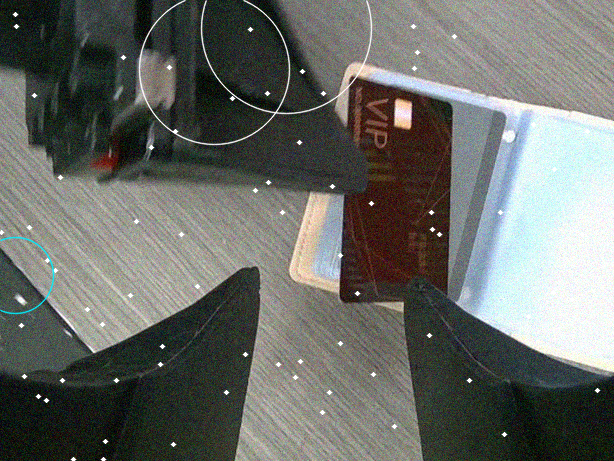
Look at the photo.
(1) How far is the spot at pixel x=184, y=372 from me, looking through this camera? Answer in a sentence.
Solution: That's 8 cm.
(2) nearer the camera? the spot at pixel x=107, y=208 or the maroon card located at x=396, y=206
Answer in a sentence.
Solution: The maroon card located at x=396, y=206 is the nearer one.
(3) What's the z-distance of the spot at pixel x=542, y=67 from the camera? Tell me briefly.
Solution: Looks like 20 cm.
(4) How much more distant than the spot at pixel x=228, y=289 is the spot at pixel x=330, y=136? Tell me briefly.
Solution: Just about 3 cm.
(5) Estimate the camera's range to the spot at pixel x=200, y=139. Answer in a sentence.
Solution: The depth is 12 cm.
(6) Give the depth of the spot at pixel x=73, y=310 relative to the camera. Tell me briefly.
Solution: Depth: 23 cm.
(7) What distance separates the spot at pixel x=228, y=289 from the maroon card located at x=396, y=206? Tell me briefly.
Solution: Looks like 8 cm.
